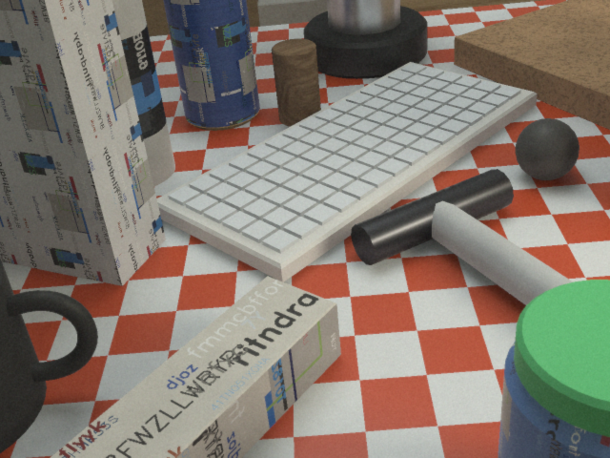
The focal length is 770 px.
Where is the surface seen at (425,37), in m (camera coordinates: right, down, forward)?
(0.115, -0.183, 0.738)

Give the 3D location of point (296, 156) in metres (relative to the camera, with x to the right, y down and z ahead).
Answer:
(-0.006, -0.054, 0.574)

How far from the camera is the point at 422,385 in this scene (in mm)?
391

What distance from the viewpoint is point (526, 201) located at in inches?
20.65

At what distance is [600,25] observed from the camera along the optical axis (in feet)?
2.33

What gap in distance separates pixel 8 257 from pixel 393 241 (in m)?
0.25

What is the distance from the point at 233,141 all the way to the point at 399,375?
302 millimetres

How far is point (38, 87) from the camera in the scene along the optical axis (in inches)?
16.45

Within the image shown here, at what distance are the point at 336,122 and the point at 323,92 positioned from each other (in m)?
0.10

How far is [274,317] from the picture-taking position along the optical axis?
389mm

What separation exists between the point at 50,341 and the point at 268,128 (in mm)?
281

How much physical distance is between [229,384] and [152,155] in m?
0.27

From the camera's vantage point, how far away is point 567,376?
0.808 feet

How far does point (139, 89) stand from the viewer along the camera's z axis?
54.7cm

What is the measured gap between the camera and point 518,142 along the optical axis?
536mm

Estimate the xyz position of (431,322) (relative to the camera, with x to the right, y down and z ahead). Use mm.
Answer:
(70, 52, 431)

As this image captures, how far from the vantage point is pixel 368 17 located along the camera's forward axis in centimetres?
71.4
